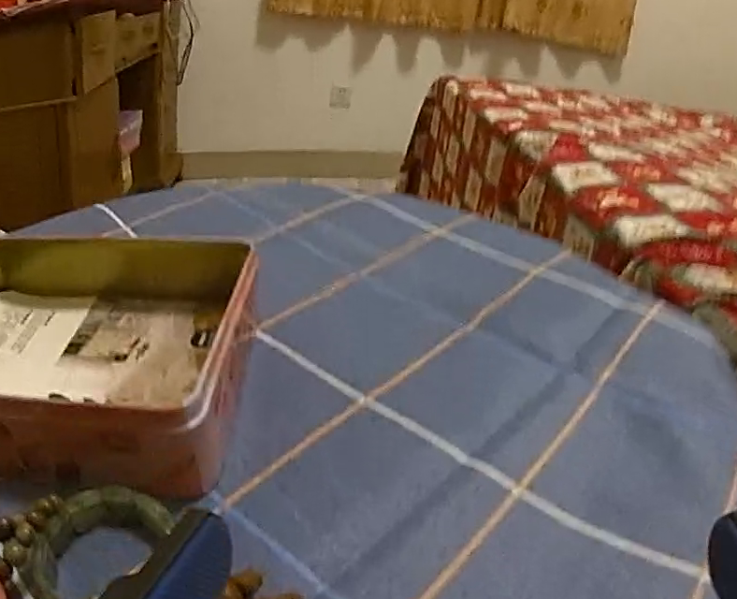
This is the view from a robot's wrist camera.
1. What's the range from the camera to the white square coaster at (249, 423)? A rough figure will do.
No white square coaster in this image
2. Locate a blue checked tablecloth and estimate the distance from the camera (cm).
(483, 426), 27 cm
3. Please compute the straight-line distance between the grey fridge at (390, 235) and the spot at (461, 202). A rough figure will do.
No grey fridge visible
